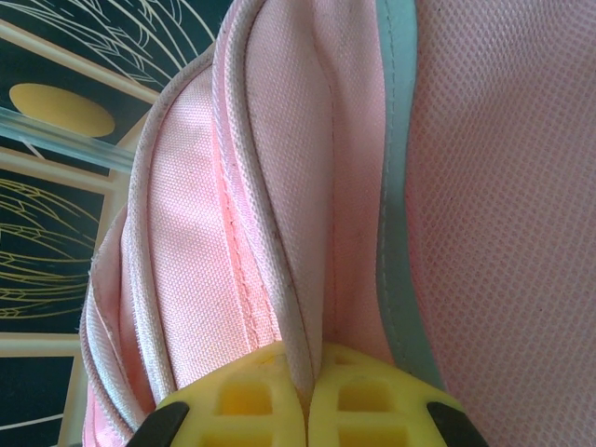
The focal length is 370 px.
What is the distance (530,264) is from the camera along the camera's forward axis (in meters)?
0.09

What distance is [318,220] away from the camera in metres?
0.08

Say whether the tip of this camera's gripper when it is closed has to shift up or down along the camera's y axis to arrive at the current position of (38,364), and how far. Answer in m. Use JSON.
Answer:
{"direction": "down", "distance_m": 0.224}

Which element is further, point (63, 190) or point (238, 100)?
point (63, 190)

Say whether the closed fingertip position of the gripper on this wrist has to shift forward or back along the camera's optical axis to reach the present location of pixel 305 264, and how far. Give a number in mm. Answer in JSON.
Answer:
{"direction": "back", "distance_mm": 18}

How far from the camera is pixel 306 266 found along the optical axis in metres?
0.07

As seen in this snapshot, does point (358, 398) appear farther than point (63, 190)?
No

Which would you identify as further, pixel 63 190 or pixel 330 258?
pixel 63 190

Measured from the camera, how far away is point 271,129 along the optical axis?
7.8 centimetres

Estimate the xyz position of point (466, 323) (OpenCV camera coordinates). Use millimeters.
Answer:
(40, 23, 86)

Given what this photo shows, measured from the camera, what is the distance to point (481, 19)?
9.0 cm

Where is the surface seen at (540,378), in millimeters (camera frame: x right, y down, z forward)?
(56, 35, 84)

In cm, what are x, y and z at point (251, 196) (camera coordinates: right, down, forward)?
(-0.9, -0.6, 7.5)

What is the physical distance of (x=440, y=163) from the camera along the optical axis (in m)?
0.09

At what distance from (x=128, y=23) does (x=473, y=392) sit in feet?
1.98

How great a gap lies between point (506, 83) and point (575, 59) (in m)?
0.02

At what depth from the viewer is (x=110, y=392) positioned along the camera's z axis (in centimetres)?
10.6

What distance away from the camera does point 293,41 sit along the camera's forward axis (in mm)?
83

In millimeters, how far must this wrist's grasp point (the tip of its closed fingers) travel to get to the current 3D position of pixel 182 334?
34

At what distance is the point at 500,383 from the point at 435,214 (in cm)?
4.2

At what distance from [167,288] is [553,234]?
99mm

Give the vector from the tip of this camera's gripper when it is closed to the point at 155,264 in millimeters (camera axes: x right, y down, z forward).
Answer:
(-42, -24, 10)

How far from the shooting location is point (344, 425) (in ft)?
0.19

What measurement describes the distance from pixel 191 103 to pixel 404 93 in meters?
0.06
